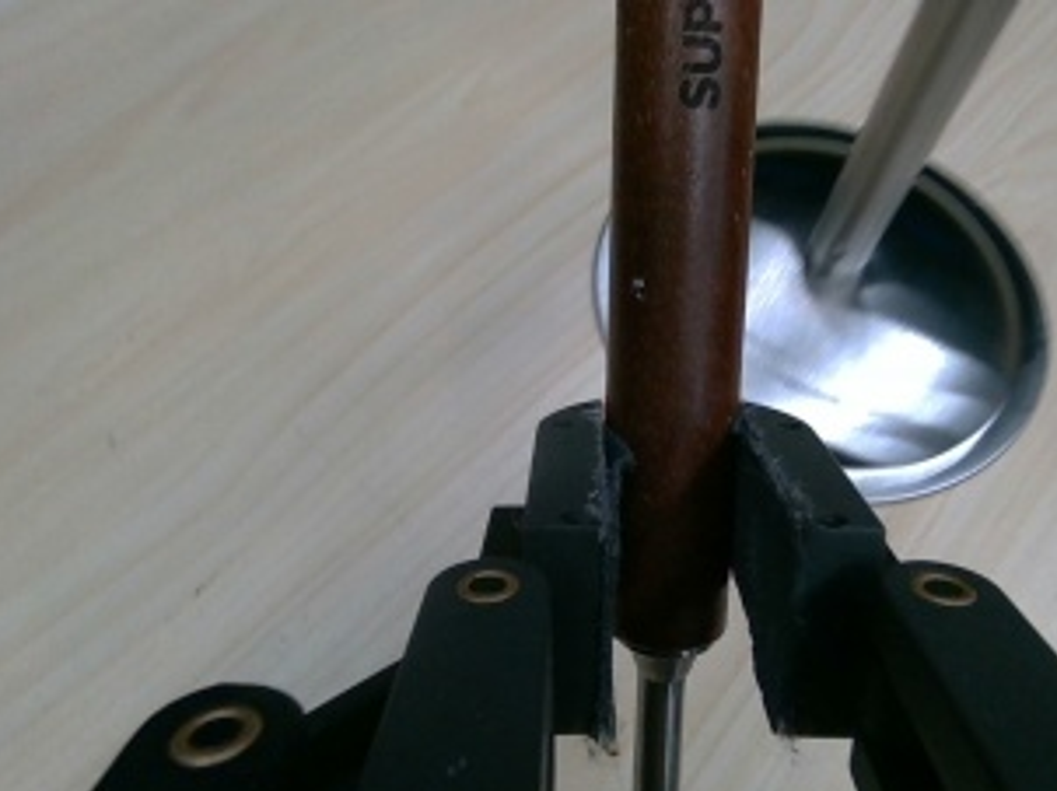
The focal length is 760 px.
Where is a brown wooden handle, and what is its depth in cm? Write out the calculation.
Pixel: (687, 40)
Opposite edges: (611, 324), (740, 328)
Span in pixels = sqrt((740 - 611)^2 + (328 - 324)^2) = 129 px
Real span: about 1.6 cm
Distance = focal length * real span / span in pixels = 760 * 1.6 / 129 = 9.4 cm
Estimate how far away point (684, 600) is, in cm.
10.2
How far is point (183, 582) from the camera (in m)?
0.195
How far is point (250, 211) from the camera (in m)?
0.249
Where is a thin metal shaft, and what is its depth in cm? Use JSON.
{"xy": [855, 236], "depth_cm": 22.2}
